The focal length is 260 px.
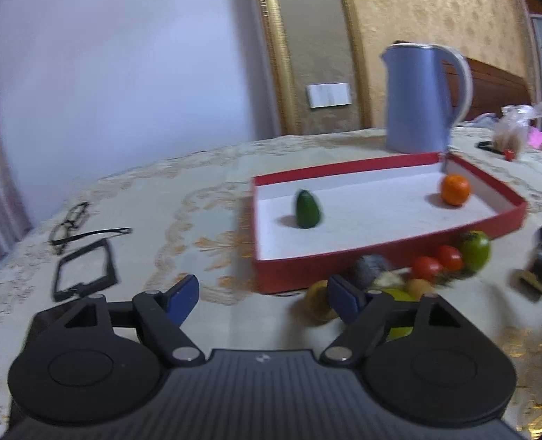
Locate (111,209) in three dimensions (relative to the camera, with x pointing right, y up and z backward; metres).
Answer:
(-0.300, 0.019, -0.425)

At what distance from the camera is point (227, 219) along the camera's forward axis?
12.66 inches

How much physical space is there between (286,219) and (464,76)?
1.442 feet

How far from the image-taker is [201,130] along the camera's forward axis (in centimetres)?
92.7

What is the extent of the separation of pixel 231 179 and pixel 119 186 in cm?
31.5

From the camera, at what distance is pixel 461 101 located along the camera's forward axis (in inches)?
14.28

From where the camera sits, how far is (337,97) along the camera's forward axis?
0.916 m

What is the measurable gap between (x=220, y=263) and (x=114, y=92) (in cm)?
91.1

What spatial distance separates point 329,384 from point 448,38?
1729 millimetres

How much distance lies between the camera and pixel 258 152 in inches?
23.25

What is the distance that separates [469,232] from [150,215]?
16.06 inches

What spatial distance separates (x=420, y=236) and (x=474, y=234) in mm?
55

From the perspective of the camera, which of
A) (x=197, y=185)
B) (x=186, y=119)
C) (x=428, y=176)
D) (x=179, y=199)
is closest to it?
(x=428, y=176)

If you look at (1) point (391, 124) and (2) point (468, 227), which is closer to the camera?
(2) point (468, 227)

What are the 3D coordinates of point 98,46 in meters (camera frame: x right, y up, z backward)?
(-0.653, 0.664, -0.657)

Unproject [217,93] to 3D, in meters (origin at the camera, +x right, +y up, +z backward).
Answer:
(-0.198, 0.476, -0.885)

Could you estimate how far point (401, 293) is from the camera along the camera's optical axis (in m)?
0.141

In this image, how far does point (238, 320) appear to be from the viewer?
180 millimetres

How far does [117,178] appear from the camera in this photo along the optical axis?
2.084 ft

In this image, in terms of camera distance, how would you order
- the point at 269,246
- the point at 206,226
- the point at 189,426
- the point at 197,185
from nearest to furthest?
1. the point at 189,426
2. the point at 269,246
3. the point at 206,226
4. the point at 197,185

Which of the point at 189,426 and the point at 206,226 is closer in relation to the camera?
the point at 189,426

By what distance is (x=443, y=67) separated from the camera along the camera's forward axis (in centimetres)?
36.5

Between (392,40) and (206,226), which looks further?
(392,40)
